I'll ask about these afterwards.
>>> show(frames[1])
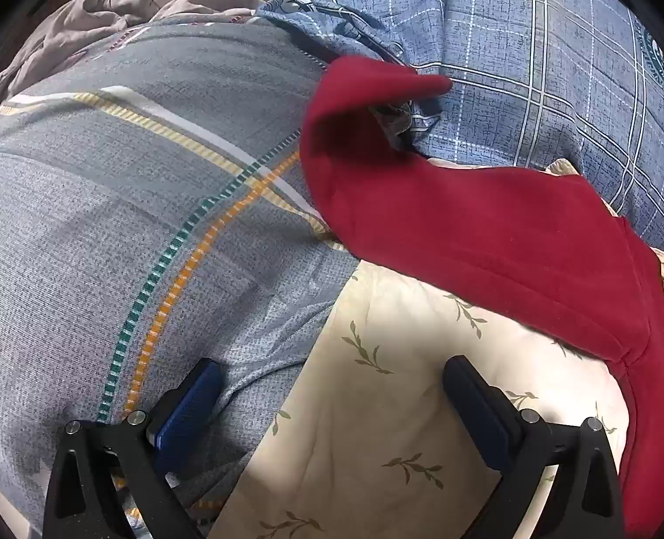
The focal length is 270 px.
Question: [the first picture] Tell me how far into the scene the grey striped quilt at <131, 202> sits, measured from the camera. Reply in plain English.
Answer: That's 8.4cm.

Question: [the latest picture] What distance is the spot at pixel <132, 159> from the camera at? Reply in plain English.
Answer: Around 8.8cm.

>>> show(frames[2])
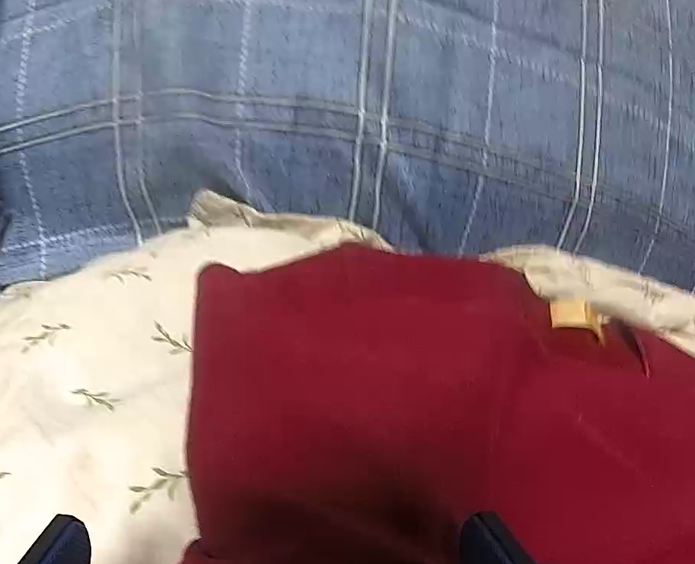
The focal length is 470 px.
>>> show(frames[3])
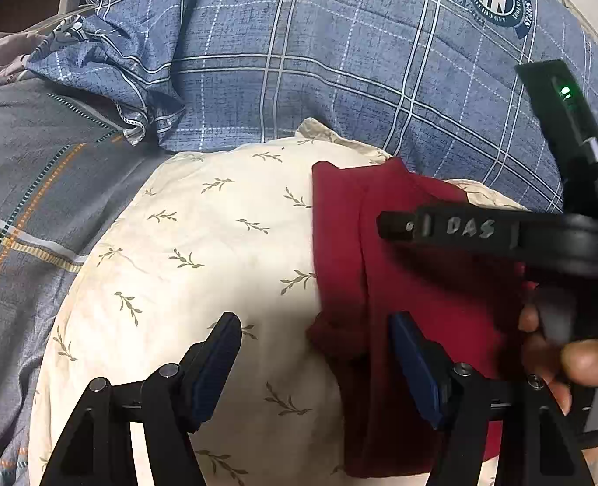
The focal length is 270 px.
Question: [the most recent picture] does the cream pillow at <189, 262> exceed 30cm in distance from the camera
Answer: nope

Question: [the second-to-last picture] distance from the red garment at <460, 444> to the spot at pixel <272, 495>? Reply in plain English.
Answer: They're about 8.3cm apart.

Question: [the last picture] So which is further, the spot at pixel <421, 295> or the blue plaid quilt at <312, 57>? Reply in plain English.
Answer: That would be the blue plaid quilt at <312, 57>.

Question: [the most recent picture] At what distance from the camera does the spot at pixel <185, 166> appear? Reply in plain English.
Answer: 22.9cm.

